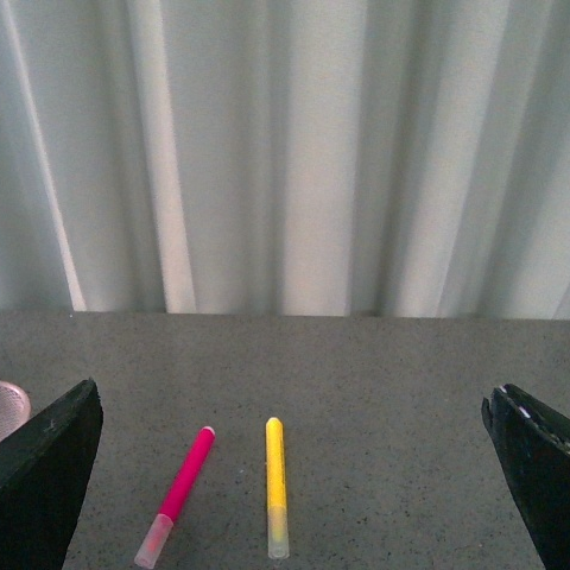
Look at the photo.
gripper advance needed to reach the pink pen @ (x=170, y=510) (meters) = 0.160
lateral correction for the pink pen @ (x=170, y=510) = left
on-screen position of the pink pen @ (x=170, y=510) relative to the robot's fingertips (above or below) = below
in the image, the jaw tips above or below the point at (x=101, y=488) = above
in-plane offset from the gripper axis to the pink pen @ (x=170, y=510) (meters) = left 0.070 and down 0.267
